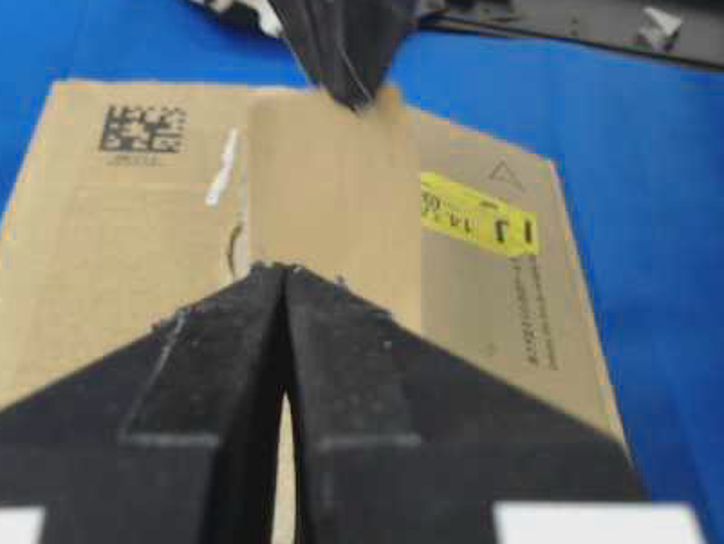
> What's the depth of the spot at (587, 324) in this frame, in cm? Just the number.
41.4
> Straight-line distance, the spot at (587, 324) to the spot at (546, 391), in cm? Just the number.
4.3
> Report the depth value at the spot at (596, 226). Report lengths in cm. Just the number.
65.0
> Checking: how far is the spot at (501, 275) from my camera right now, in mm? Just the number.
418
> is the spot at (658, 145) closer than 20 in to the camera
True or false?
False
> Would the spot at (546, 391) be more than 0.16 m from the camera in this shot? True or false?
True
